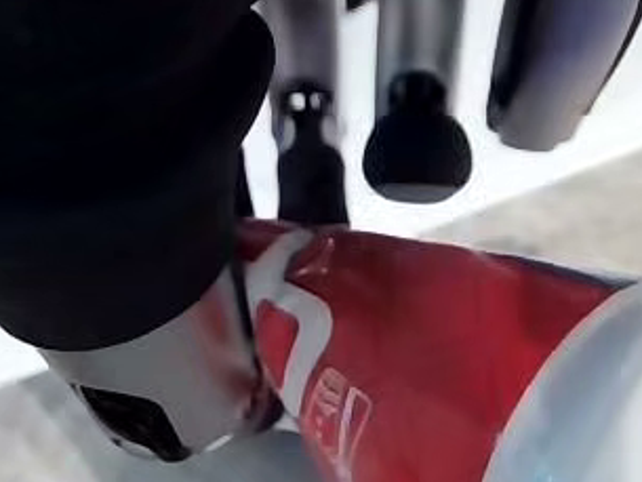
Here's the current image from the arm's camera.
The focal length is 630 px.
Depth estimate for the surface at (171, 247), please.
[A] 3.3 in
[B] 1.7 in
[A] 3.3 in
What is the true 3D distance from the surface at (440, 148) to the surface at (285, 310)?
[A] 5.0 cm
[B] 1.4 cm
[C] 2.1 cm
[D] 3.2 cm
[A] 5.0 cm
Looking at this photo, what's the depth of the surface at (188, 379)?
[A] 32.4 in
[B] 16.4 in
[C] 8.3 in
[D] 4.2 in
[D] 4.2 in
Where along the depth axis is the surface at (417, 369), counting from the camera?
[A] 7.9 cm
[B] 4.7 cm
[A] 7.9 cm
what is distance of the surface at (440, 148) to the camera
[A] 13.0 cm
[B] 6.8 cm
[A] 13.0 cm
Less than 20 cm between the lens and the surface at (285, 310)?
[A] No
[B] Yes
[B] Yes
